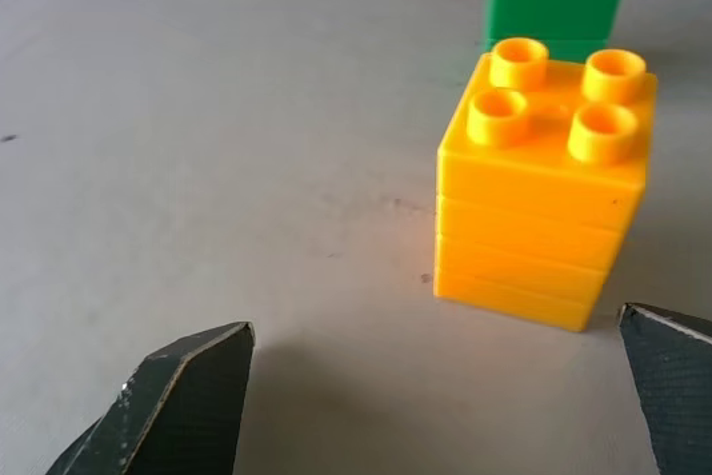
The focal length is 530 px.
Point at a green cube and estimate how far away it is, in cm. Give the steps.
Location: (554, 15)
Endpoints: (486, 24), (612, 24)
Span in the image = 612 - 486 = 126 px
Actual span ~ 3.3 cm
Depth = focal length * actual span / span in the image = 530 * 3.3 / 126 = 13.9 cm
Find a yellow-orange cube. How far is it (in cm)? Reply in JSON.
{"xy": [548, 179], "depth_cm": 8.2}
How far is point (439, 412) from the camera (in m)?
0.097
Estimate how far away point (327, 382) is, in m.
0.101
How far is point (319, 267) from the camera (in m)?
0.118
